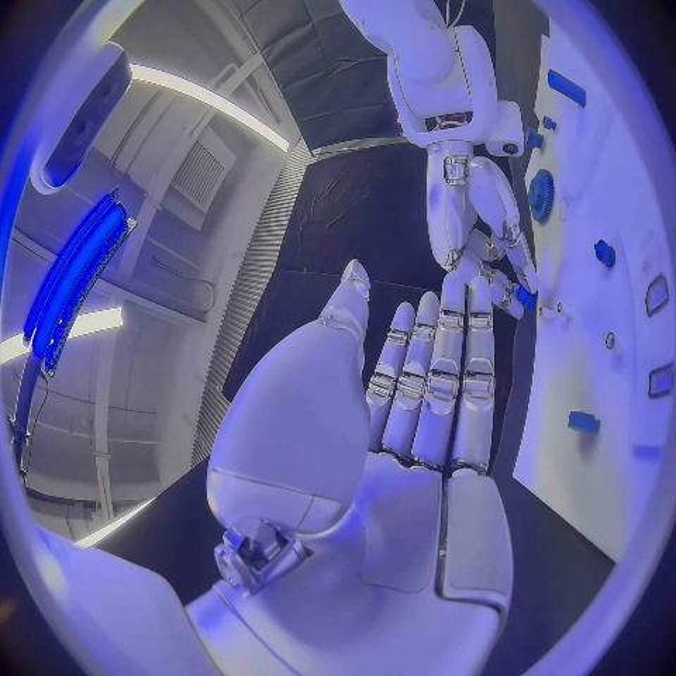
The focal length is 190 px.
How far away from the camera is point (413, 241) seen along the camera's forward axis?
77.0 cm

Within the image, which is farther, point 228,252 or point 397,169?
point 228,252

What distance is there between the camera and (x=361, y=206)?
0.938 meters

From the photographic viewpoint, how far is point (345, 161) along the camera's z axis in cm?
107.4

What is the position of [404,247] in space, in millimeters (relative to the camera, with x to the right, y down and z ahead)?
(283, -334, 785)

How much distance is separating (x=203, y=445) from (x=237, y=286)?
1040mm

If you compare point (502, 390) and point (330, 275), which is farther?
point (330, 275)

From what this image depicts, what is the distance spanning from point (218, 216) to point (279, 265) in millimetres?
1129

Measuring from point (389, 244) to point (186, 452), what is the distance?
6.553 feet

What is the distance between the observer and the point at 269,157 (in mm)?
1592

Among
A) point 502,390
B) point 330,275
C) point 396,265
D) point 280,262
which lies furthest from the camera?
point 280,262

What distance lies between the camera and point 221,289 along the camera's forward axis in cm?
141.1

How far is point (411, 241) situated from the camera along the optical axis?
0.773 metres

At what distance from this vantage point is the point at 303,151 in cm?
137.0

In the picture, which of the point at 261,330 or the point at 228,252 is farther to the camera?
the point at 228,252

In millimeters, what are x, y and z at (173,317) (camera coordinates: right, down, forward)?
(-1478, -164, 1297)

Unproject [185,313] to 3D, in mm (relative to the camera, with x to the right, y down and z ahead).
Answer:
(-1424, -200, 1391)

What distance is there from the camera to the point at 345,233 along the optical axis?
94.9cm

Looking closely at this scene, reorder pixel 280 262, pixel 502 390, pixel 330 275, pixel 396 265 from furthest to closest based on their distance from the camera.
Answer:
pixel 280 262, pixel 330 275, pixel 396 265, pixel 502 390

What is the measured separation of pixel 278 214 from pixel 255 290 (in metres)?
0.510

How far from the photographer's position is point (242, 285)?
1301 mm

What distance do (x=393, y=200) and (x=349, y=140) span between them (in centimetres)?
60.9

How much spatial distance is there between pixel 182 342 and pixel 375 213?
1779 millimetres
